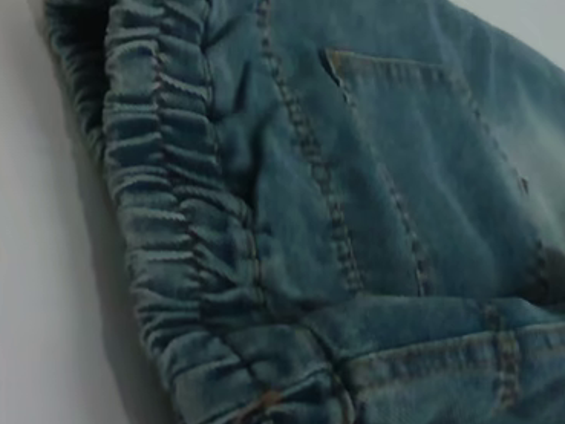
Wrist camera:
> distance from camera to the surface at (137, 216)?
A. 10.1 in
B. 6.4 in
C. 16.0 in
A. 10.1 in
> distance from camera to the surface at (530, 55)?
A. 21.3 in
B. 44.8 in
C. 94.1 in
A. 21.3 in
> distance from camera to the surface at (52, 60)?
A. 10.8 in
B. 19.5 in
A. 10.8 in
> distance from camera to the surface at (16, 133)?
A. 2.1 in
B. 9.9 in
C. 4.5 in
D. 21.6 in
B. 9.9 in
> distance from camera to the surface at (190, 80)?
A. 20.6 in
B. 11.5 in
B. 11.5 in
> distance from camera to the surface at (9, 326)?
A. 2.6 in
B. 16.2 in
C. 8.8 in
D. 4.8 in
C. 8.8 in
